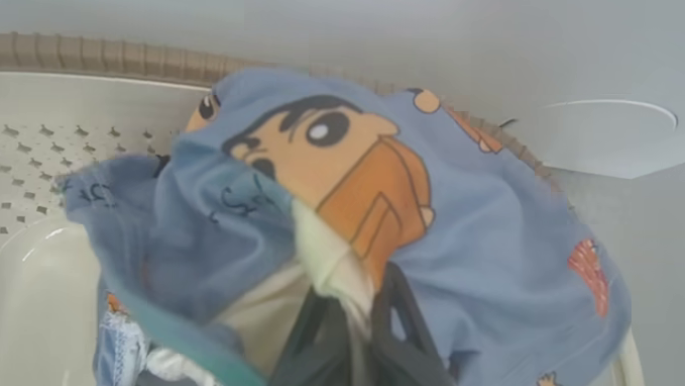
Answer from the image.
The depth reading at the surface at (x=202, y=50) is 20.4 cm.
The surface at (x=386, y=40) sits 20.0 cm from the camera.
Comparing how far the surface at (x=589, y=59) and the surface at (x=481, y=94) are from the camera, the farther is the surface at (x=481, y=94).
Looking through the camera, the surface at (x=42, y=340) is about 27.9 cm away.
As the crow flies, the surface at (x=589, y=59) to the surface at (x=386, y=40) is 9.4 cm.
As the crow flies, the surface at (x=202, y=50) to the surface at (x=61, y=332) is 18.5 cm.
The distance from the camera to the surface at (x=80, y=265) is 28.9 cm.
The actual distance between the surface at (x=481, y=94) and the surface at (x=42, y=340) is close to 27.2 cm.
